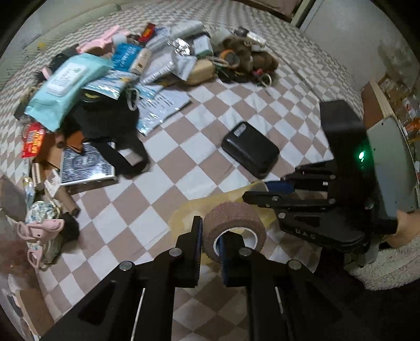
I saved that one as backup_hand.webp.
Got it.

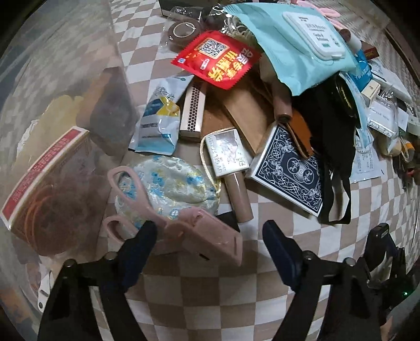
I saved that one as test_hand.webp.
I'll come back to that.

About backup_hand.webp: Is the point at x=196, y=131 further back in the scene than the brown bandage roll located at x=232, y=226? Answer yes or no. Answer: yes
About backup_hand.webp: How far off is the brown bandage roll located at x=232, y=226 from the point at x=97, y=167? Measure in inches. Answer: 7.1 in
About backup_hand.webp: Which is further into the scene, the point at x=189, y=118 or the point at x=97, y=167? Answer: the point at x=189, y=118
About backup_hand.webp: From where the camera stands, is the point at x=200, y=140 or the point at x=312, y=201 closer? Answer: the point at x=312, y=201
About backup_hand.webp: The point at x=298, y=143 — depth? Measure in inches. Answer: 10.0 in
